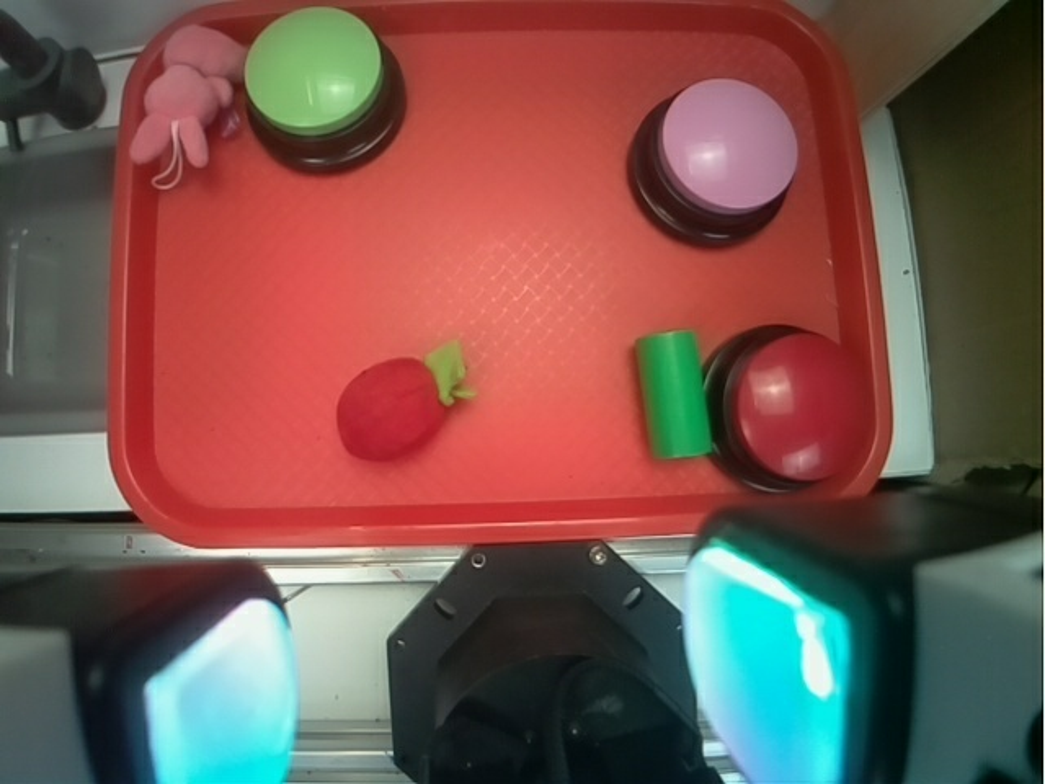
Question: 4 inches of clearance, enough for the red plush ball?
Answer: Yep.

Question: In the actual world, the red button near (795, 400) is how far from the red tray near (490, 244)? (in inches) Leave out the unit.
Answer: 6.9

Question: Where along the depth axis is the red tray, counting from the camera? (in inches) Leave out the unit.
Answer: 11.6

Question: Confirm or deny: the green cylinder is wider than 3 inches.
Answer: Nope.

